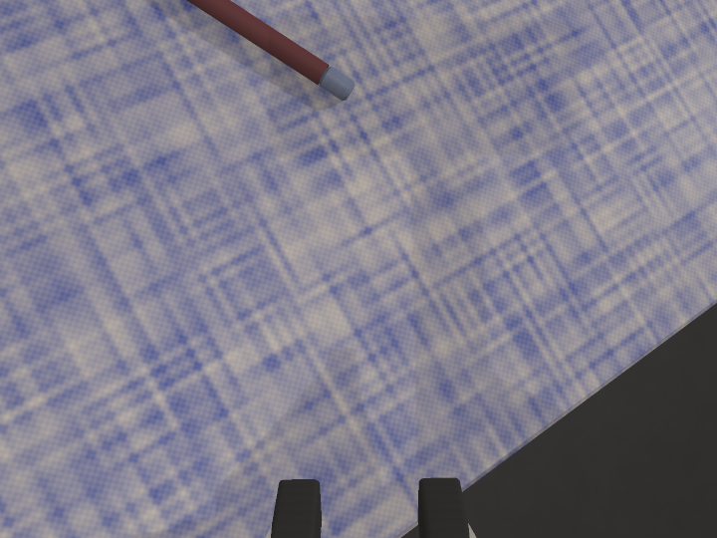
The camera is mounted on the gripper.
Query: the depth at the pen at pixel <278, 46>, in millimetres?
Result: approx. 197 mm
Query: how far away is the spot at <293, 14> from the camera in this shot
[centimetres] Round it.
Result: approx. 21 cm
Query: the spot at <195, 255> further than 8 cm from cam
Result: yes
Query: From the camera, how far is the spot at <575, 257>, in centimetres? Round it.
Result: approx. 22 cm
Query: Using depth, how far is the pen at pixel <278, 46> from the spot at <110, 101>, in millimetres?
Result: approx. 56 mm
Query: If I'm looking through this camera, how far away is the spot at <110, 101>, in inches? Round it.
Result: approx. 7 in
